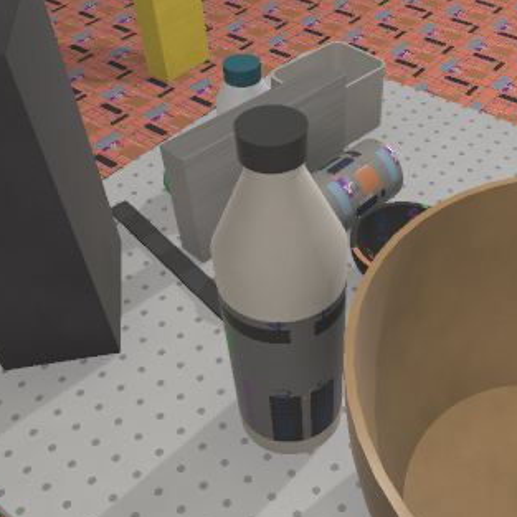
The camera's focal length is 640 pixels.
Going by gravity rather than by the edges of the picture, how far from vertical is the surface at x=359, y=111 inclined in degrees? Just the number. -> 0
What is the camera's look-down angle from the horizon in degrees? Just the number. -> 43
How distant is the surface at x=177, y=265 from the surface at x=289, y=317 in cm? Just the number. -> 22.5
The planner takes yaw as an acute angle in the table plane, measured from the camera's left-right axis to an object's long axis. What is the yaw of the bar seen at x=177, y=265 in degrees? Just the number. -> 52
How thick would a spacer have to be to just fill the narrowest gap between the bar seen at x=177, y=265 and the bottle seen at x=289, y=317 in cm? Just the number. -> 3.4
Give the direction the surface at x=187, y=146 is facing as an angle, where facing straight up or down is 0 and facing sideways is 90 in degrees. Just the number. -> 1
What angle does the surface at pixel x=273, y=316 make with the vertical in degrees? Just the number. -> 0
